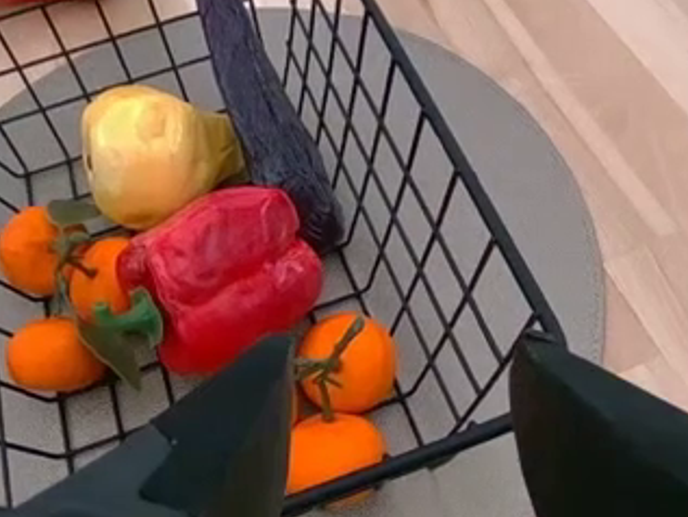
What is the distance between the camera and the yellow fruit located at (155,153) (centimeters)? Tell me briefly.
I'd say 32.0 cm.
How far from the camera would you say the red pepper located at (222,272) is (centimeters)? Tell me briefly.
It's roughly 28.8 cm from the lens.
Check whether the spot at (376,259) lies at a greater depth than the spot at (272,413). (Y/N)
Y
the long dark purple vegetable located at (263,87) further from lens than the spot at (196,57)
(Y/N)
N
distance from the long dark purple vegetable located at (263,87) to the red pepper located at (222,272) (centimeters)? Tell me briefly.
Straight line: 10.6 cm.
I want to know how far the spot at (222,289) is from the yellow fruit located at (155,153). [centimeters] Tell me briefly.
They're about 7.7 cm apart.
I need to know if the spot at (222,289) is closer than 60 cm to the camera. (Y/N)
Y
